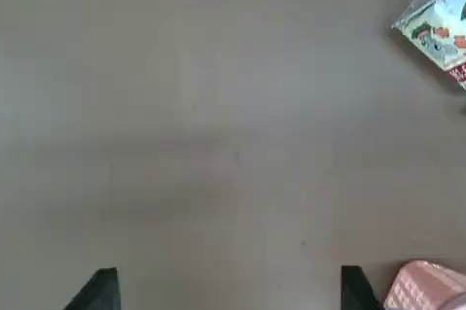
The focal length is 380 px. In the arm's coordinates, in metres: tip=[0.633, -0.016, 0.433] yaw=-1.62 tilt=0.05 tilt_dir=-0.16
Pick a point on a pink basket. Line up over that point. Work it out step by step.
Pink basket: at (457, 303)
Where the gripper would land: (248, 153)
Error right in the picture ≈ 0.248 m
Error up in the picture ≈ -0.166 m
Picture right, in the arm's axes = (cos(yaw), sin(yaw)) = (cos(-1.62), sin(-1.62)) = (-0.049, -0.999)
Picture up, in the arm's axes = (-sin(yaw), cos(yaw)) = (0.999, -0.049)
Move = error right × picture right + error up × picture up = 0.248 × (-0.049, -0.999) + (-0.166) × (0.999, -0.049) = (-0.178, -0.240) m
New position = tip + move = (0.633, -0.016) + (-0.178, -0.240) = (0.455, -0.256) m
Distance to move = √((-0.178)² + (-0.240)²) = 0.299 m
Lined up before the move (within 0.02 m)? 0.299 ≥ 0.02, so no
